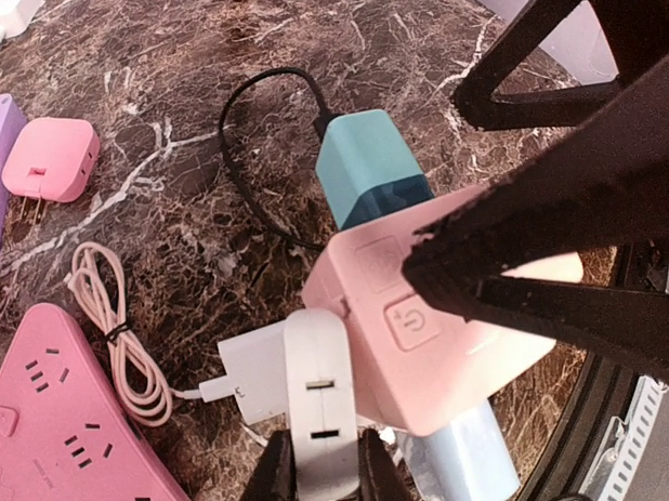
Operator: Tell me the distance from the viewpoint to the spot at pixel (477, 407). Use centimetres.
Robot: The spot at pixel (477, 407) is at a depth of 9.7 centimetres.
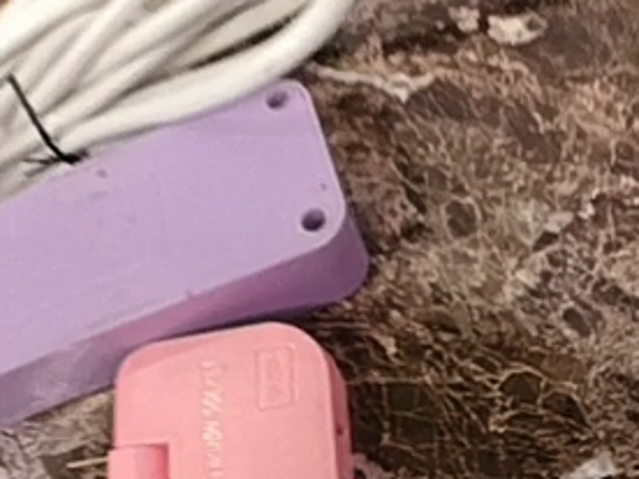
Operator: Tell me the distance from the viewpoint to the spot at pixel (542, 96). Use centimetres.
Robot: The spot at pixel (542, 96) is at a depth of 20.9 centimetres.
